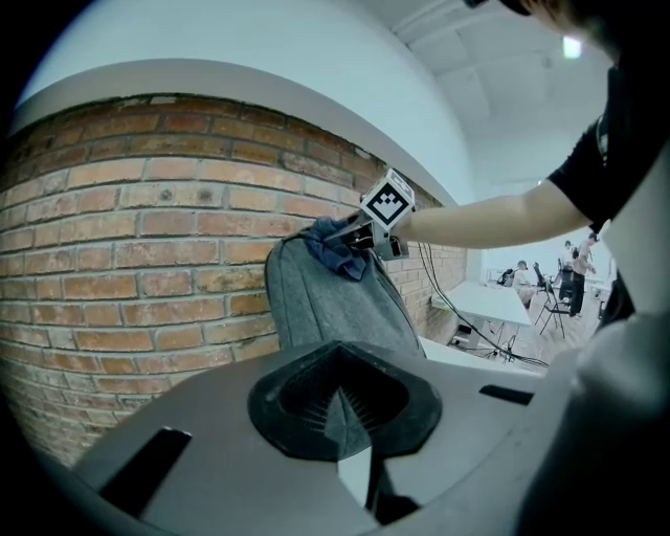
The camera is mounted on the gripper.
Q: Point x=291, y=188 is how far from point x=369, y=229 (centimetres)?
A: ~23.2 centimetres
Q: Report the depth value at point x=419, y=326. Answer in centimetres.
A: ~88.3 centimetres
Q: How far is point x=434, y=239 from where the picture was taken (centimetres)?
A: ~26.5 centimetres
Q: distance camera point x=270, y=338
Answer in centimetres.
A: ~35.9 centimetres
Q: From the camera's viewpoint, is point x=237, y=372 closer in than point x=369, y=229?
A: Yep
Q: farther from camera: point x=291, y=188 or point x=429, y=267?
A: Point x=429, y=267
